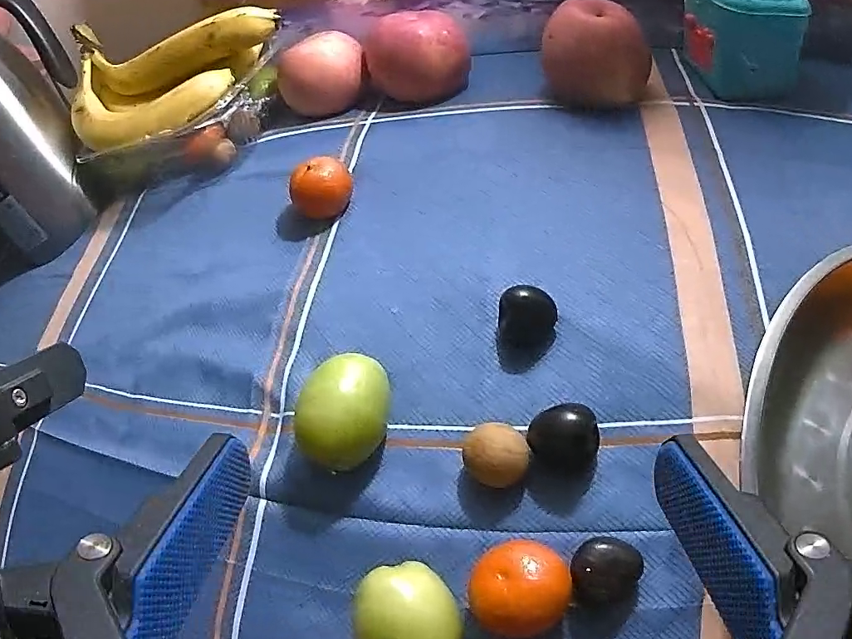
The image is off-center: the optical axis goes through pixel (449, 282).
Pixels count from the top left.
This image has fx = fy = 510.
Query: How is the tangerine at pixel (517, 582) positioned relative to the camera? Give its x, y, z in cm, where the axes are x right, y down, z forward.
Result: (2.3, 9.5, 15.0)
